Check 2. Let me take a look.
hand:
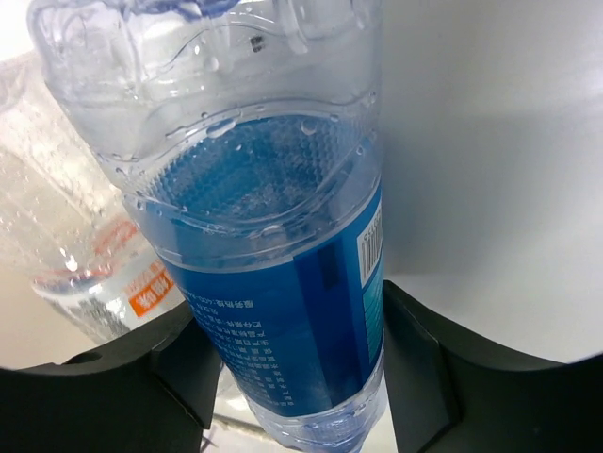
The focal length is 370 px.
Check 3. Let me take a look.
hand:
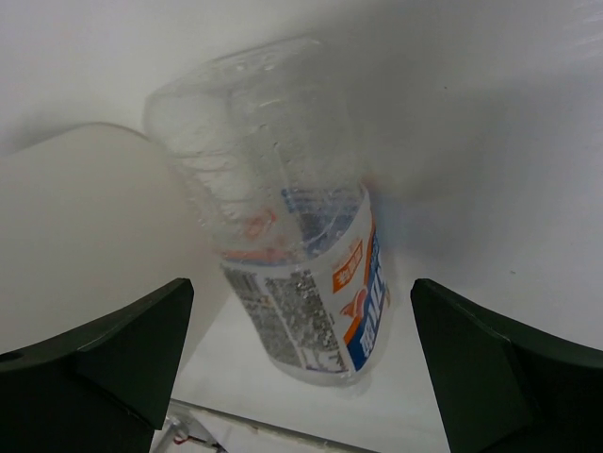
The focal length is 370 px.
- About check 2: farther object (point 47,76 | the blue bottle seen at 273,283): point 47,76
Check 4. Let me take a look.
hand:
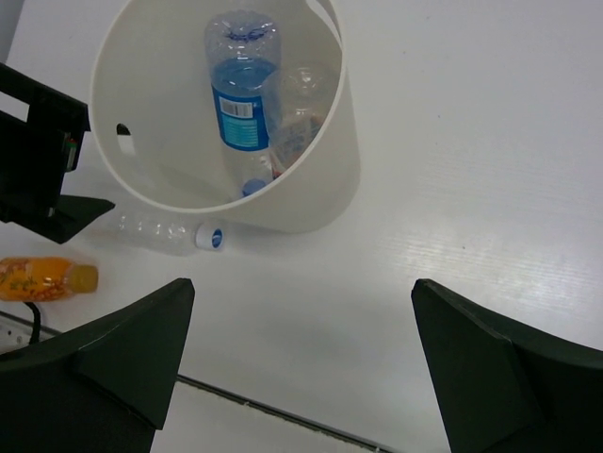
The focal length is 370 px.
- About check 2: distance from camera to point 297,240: 8cm
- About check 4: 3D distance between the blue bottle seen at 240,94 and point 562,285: 38cm
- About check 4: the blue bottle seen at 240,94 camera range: 32cm
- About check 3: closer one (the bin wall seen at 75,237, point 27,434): point 27,434
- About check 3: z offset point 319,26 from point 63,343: 6cm
